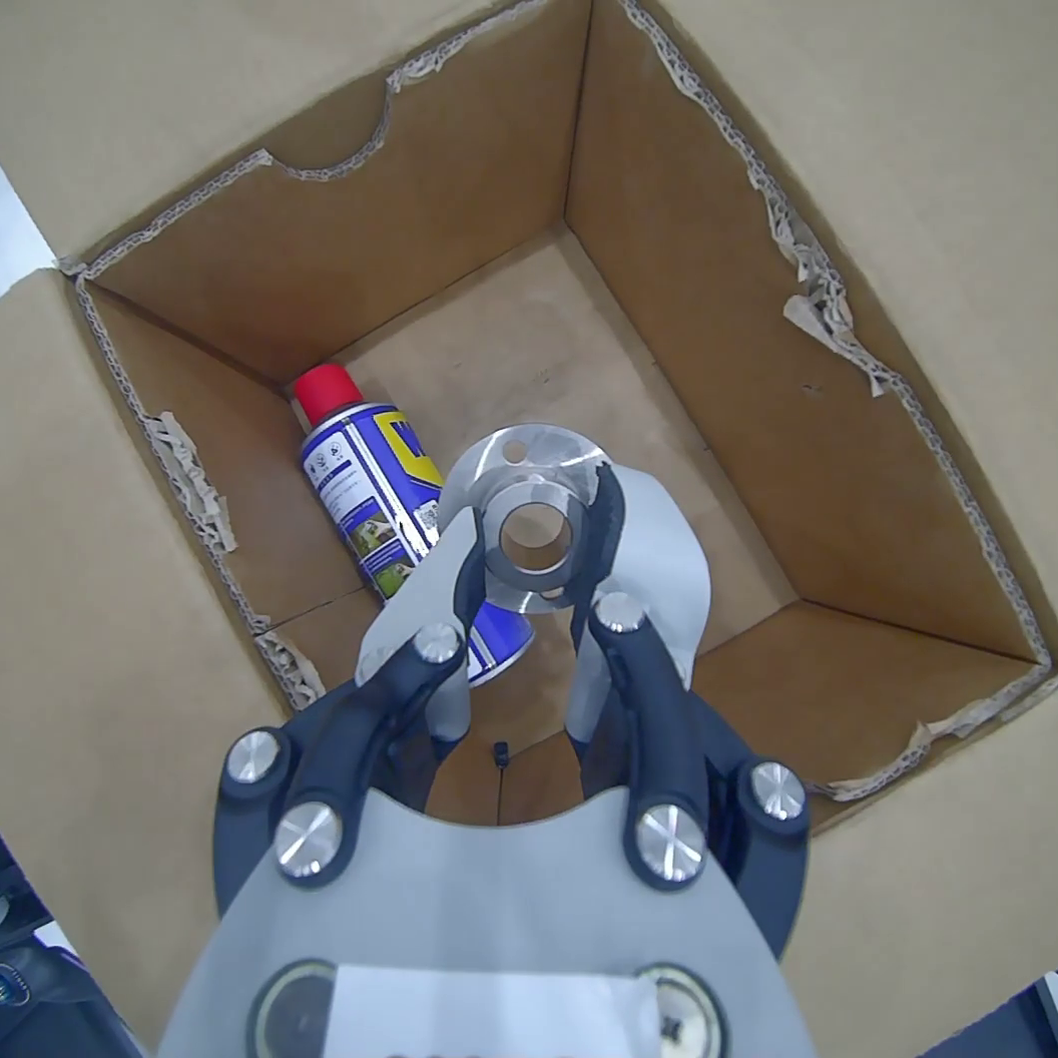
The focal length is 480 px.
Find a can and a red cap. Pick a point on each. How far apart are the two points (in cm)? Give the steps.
Can: pixel (369, 468), depth ≈ 24.5 cm
Red cap: pixel (324, 387), depth ≈ 26.2 cm
Difference in the image plane ≈ 5.5 cm
Depth difference = 26.2 − 24.5 = 1.7 cm
Distance = √(difference in the image plane² + depth difference²) = √(5.5² + 1.7²) = 5.8 cm
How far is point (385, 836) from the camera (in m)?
0.060
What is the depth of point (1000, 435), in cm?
13.9
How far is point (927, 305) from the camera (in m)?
0.140
